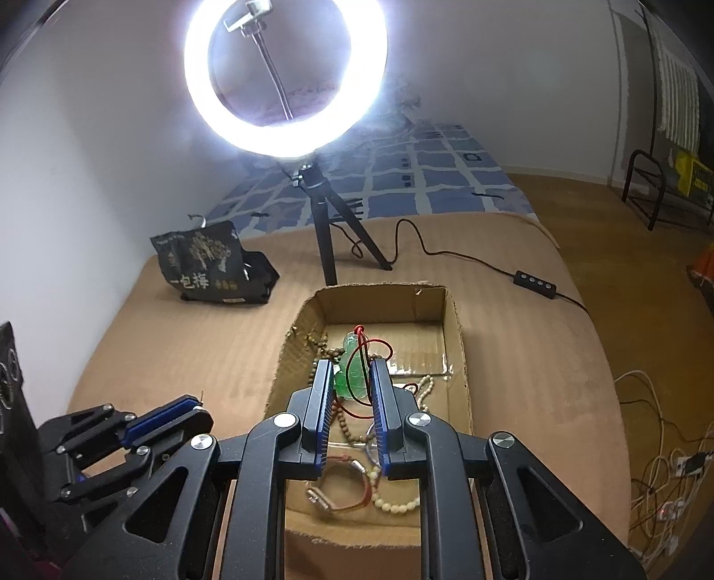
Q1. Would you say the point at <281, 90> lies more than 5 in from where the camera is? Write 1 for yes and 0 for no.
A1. 1

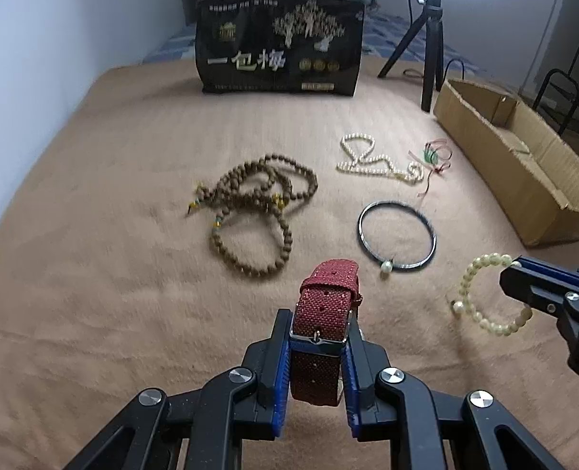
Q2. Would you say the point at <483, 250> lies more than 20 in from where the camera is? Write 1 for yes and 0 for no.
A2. 0

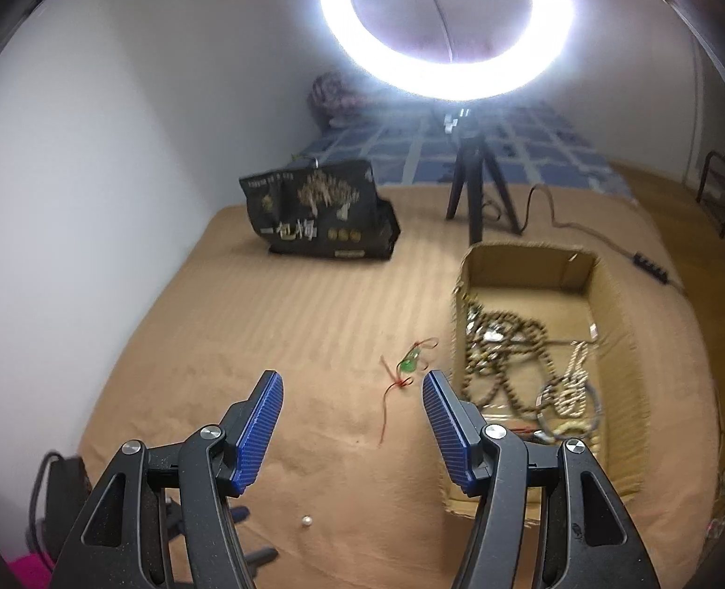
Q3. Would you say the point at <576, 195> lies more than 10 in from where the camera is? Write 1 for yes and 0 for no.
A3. 1

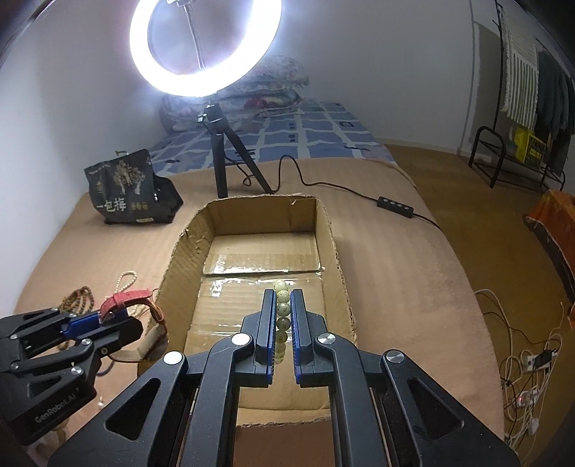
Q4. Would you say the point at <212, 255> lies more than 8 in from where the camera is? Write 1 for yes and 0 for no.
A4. 1

